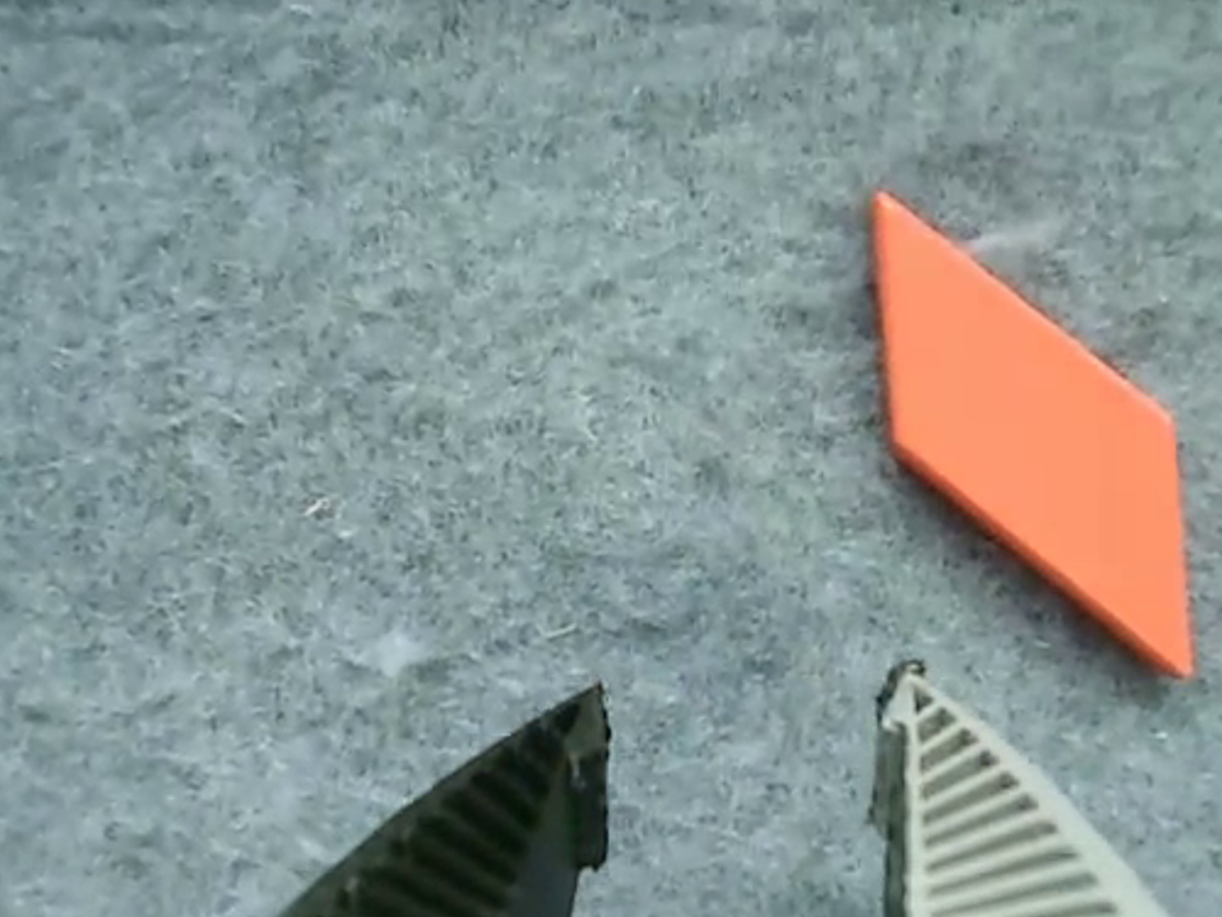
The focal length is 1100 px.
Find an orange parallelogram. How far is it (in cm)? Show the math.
Pixel: (1032, 436)
Endpoints: (968, 515), (1097, 354)
Size in the image = √((1097 - 968)² + (515 - 354)²) = 206 px
True size ≈ 2.6 cm
Depth = focal length × true size / size in the image = 1100 × 2.6 / 206 = 13.9 cm
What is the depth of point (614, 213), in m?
0.160
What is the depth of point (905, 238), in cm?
14.6
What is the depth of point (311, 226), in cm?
16.5
